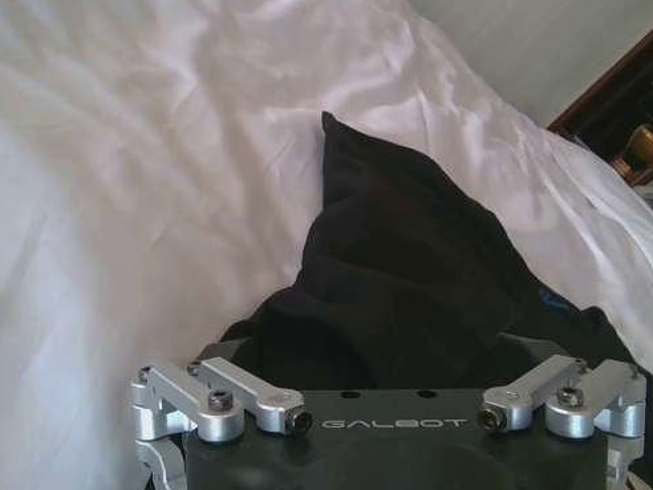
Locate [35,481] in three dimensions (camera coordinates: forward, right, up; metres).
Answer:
(0.139, -0.075, -0.061)

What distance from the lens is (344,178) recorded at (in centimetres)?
35.3

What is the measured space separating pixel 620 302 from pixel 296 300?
0.59 meters

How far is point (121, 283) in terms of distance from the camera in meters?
0.19

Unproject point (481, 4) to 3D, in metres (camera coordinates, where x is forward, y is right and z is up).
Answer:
(3.161, 0.967, 1.503)

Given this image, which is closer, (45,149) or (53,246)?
(53,246)

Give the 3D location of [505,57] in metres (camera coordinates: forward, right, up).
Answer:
(3.329, 1.172, 1.229)

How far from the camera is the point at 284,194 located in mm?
314

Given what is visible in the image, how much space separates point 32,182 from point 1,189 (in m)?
0.01

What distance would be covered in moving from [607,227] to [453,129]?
1.484 ft

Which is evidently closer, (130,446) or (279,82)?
(130,446)

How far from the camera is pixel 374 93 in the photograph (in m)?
0.57

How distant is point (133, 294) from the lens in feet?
0.62

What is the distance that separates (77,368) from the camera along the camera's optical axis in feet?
0.53

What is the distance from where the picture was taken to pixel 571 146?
1498 millimetres

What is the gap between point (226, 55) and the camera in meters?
0.38

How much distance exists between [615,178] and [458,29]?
7.362ft

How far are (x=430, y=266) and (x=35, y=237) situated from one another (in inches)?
8.90

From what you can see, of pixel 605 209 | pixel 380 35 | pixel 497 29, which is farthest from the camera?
pixel 497 29

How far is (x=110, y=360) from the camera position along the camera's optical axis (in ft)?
0.56

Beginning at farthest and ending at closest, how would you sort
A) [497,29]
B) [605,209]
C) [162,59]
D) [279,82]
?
1. [497,29]
2. [605,209]
3. [279,82]
4. [162,59]

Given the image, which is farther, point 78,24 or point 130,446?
point 78,24

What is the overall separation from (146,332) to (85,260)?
32 millimetres
